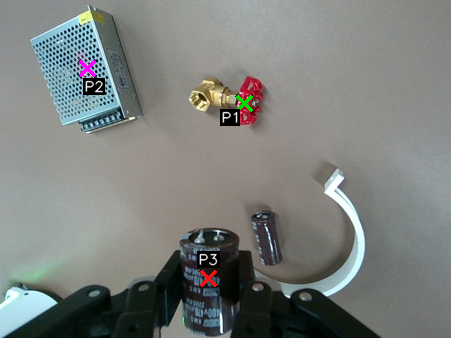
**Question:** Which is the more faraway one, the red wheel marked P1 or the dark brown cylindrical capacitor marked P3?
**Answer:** The more distant is the red wheel.

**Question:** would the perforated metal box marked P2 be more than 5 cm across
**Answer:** Yes

